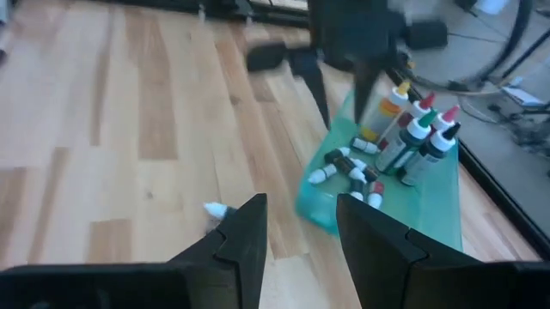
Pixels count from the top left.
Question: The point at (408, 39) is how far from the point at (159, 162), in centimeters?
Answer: 30.3 cm

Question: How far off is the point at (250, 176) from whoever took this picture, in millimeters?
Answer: 366 mm

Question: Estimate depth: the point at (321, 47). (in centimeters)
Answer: 26.1 cm

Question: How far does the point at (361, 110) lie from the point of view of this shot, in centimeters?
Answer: 30.7 cm

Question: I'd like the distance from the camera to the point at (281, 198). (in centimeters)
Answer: 35.7 cm

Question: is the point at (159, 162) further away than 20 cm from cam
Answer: yes

